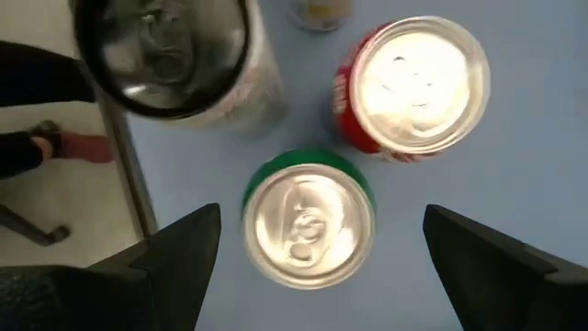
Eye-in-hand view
Q: From the camera's view, which side of the green aluminium Sprite can at 309,206 should you push, left or right, to slide it toward the red can at 413,76?
Options: left | right
A: left
Q: Keeping the green aluminium Sprite can at 309,206 visible while masking the red can at 413,76, from which side of the image should a card slide in: left or right?
Options: left | right
A: right
